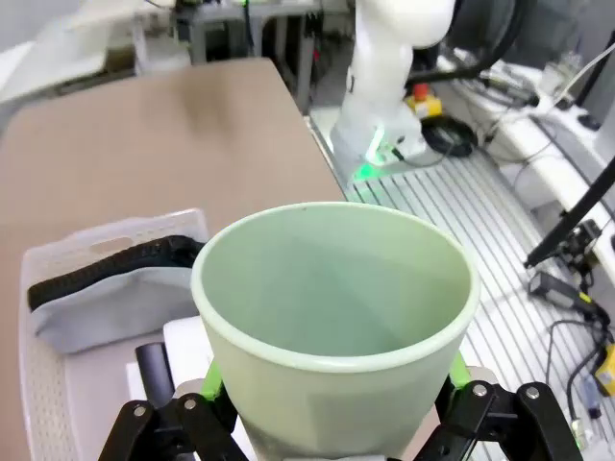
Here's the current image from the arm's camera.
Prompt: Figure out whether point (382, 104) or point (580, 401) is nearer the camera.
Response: point (580, 401)

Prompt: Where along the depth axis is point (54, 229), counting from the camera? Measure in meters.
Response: ~0.409 m

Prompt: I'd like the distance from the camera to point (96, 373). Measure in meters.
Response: ~0.313 m

